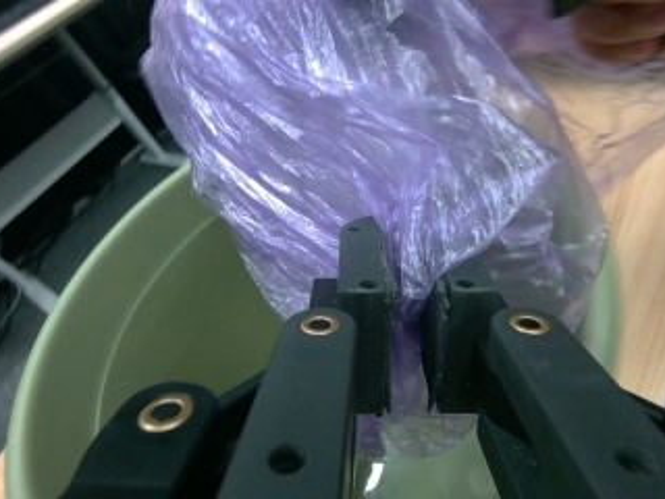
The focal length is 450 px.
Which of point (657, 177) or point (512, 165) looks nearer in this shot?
point (512, 165)

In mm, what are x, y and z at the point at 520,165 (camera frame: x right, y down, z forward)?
(45, -20, 104)

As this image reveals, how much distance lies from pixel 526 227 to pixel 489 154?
0.021m

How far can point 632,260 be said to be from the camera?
1.060ft

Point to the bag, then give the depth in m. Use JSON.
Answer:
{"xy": [410, 188], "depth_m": 0.103}

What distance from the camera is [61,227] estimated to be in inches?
78.86

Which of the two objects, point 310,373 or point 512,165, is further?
point 512,165

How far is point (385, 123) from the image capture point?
0.117m

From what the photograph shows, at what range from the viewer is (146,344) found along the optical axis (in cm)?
22.9

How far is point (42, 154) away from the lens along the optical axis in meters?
1.781

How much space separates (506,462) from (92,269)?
19.9 cm

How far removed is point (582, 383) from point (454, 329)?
2.6 cm

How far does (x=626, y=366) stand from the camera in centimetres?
27.8

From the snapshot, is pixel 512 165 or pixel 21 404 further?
pixel 21 404

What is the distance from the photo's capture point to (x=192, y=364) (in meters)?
0.251

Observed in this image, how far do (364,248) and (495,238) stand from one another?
1.15 inches

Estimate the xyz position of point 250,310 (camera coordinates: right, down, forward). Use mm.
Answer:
(-49, 37, 277)

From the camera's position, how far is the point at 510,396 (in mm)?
65
